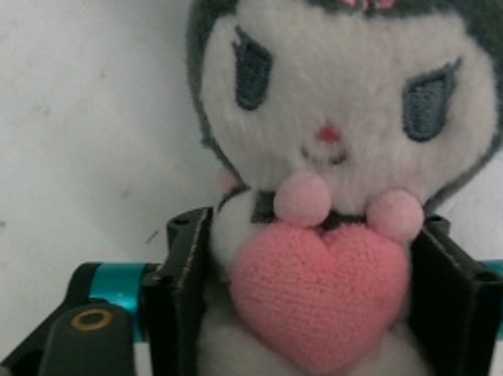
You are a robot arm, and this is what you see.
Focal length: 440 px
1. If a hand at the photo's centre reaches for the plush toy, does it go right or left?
right
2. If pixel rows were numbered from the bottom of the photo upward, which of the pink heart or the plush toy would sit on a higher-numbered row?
the plush toy
